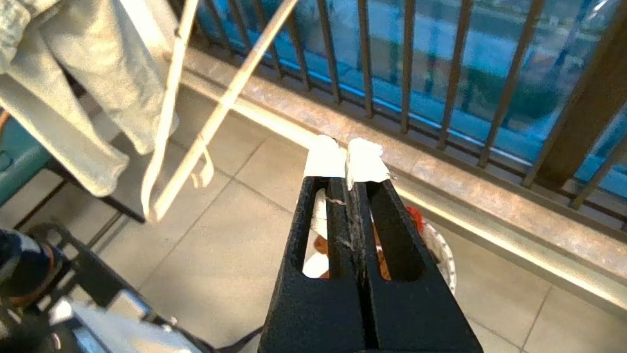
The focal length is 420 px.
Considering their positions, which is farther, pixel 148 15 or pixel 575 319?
pixel 148 15

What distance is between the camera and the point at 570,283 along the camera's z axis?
1247 mm

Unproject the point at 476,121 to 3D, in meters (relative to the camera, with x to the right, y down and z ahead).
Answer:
(0.450, -0.152, 1.150)

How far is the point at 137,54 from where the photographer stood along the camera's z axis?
1136 millimetres

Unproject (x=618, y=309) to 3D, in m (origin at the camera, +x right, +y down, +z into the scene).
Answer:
(0.874, 0.380, 1.202)

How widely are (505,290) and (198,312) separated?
1036 millimetres

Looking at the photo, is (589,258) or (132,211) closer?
(589,258)

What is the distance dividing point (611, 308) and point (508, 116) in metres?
0.671

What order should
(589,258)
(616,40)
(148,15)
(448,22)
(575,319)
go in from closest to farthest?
(616,40), (448,22), (589,258), (575,319), (148,15)

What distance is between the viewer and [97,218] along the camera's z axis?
1764mm

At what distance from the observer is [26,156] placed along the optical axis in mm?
1221

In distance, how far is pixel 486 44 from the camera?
0.904m

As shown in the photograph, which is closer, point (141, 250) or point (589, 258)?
point (589, 258)

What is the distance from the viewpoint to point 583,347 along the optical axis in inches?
47.99

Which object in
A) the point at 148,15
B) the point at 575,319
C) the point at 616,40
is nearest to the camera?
the point at 616,40

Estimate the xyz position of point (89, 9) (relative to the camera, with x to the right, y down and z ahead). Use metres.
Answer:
(-0.535, -0.399, 0.974)

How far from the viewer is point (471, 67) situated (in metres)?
0.989

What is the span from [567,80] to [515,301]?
0.745 metres

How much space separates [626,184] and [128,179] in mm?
1771

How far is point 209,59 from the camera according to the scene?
1.710 meters

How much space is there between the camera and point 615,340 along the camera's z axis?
47.65 inches

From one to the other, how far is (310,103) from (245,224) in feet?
1.741

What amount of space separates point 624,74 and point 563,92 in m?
0.142
